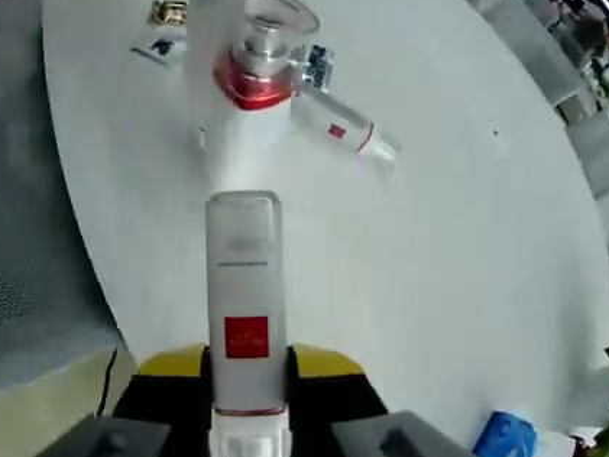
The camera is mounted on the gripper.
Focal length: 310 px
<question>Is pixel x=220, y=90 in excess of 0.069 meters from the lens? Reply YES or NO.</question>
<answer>YES</answer>
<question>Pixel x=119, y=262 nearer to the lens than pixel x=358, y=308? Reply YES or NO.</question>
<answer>YES</answer>
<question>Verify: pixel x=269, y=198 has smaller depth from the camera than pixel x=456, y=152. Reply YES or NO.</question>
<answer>YES</answer>
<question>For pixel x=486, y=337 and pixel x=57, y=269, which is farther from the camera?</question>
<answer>pixel x=486, y=337</answer>
